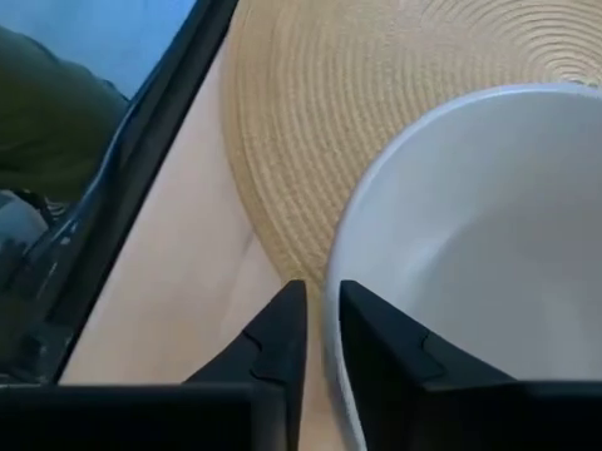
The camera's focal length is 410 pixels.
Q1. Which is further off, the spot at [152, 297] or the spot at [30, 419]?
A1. spot at [152, 297]

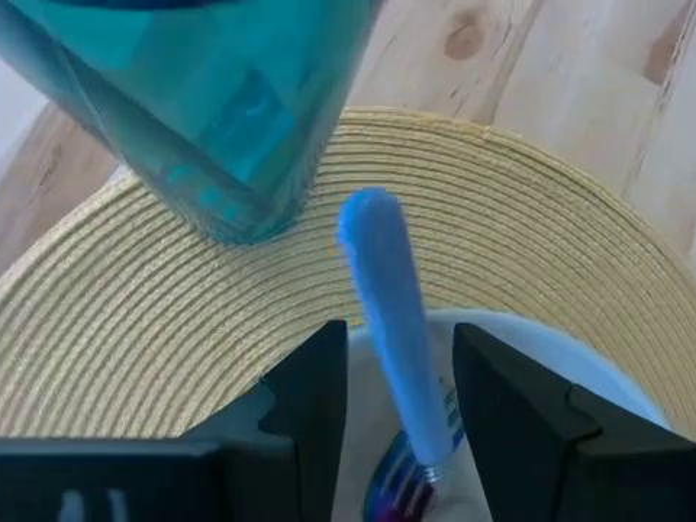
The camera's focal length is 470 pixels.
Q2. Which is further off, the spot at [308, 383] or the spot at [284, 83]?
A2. spot at [284, 83]

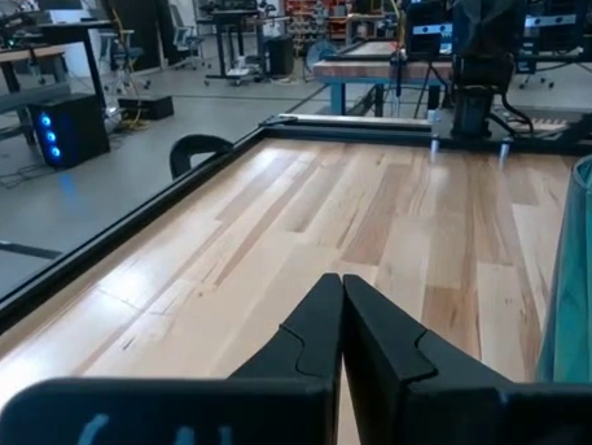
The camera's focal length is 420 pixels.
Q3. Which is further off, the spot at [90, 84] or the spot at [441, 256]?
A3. spot at [90, 84]

